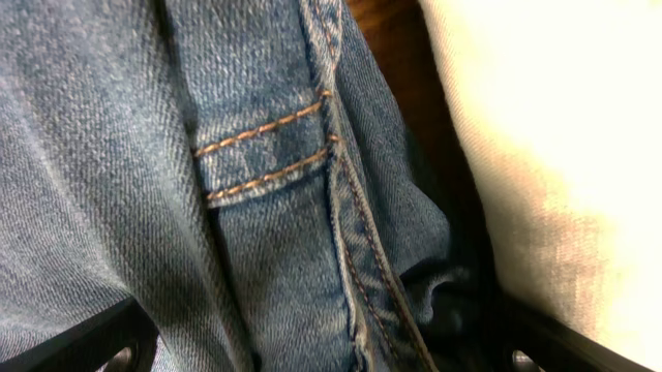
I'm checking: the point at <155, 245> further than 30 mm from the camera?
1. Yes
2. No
1
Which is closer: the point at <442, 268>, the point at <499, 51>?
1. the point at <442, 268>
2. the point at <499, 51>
2
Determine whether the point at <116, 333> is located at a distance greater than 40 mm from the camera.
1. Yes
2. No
1
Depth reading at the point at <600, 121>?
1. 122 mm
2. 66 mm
2
